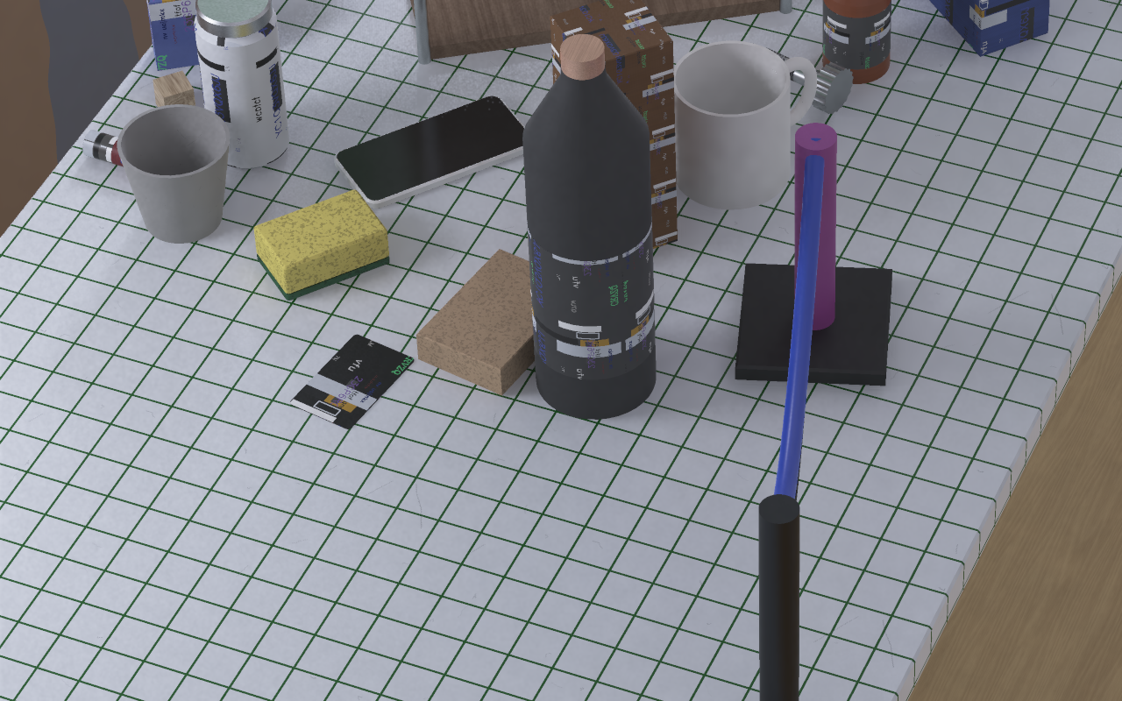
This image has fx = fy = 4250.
Q: Tell me the distance from the viewpoint to the card at (351,381). Answer in metres. Leave out the unit.
A: 3.11
Q: Estimate the distance between the camera and the block at (173,90). Answer in metres. Leave out the unit.
A: 3.32
Q: Find the depth of the cup at (177,170). Answer in metres. Leave out the unit.
A: 3.25
Q: Which is more close to camera, the point at (794,682) or the point at (998,19)?
A: point at (794,682)
Q: Give me the depth of the phone at (432,152). Answer in metres. Leave out the unit.
A: 3.28
